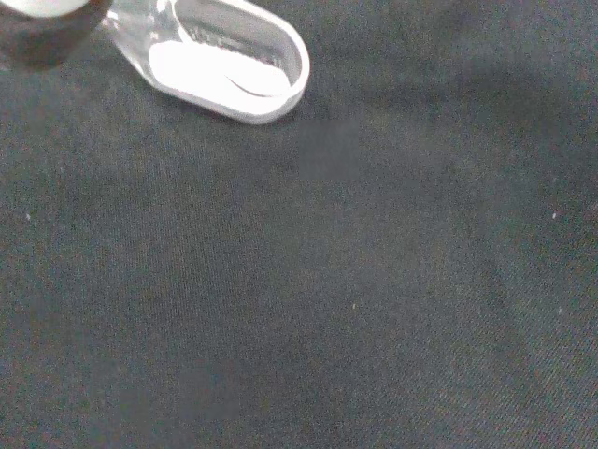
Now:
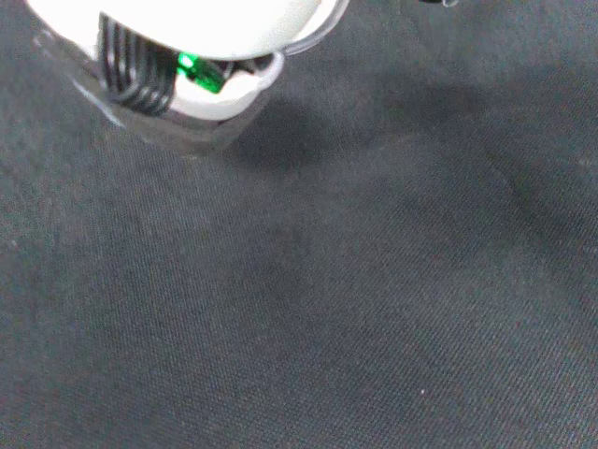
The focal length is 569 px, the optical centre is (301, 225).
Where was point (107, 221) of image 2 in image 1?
[136, 160]
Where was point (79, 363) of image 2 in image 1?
[109, 261]
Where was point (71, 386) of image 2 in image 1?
[102, 277]
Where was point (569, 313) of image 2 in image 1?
[476, 263]
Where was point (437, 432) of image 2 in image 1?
[362, 335]
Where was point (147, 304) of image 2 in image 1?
[161, 225]
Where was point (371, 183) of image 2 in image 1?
[342, 151]
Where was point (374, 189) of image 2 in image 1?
[344, 156]
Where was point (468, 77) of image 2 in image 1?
[435, 72]
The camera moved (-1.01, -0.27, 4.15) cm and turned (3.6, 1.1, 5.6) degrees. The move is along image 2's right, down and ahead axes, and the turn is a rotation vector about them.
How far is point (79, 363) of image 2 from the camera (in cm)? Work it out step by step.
In image 1: (109, 261)
Lens distortion: small
Without the rotation = (109, 261) rotated by (-3.6, -1.1, -5.6) degrees = (102, 317)
Parallax in y = 317 − 363 = -46 px
Pixels from centre = 317 − 225 = 92 px
Depth = (focal length × move down − pixels from centre × move ahead) ÷ parallax = (569 × (-0.27) − 92 × 4.15) ÷ (-46) = (-153.63 − 381.8) ÷ (-46) = -535.43 ÷ (-46) = 11.6 cm
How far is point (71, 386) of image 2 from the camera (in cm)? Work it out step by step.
In image 1: (102, 277)
Lens distortion: small
Without the rotation = (102, 277) rotated by (-3.6, -1.1, -5.6) degrees = (96, 334)
Parallax in y = 334 − 386 = -52 px
Pixels from centre = 334 − 225 = 109 px
Depth = (focal length × move down − pixels from centre × move ahead) ÷ parallax = (569 × (-0.27) − 109 × 4.15) ÷ (-52) = (-153.63 − 452.35) ÷ (-52) = -605.98 ÷ (-52) = 11.7 cm
